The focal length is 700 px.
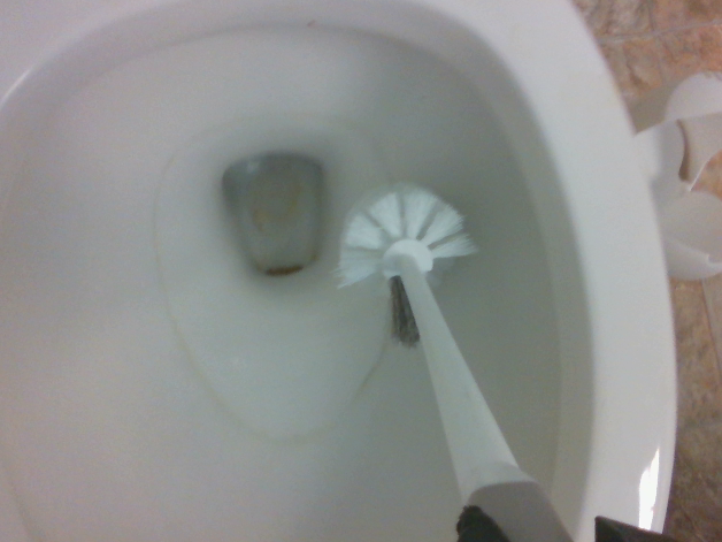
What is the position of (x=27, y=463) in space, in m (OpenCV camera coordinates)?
(-0.159, 0.091, 0.336)

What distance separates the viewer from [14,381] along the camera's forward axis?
343 millimetres

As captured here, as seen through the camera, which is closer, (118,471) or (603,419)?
(603,419)

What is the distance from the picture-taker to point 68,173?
36.5 centimetres

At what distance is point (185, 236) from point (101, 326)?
0.310ft

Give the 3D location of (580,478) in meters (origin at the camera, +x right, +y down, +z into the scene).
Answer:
(0.098, 0.093, 0.316)

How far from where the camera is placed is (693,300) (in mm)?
705

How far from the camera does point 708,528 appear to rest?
26.86 inches

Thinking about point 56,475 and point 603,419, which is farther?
point 56,475

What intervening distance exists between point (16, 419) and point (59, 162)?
0.128 m

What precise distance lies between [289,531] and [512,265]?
0.214 metres

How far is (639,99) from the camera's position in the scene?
72.2cm

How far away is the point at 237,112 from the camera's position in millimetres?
446

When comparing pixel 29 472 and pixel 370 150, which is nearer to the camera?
pixel 29 472

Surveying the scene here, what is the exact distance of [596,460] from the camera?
1.025 ft

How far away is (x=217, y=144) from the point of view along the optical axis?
47.5cm

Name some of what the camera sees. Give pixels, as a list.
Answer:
- white toilet brush (405,237)

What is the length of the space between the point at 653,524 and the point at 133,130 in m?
0.330
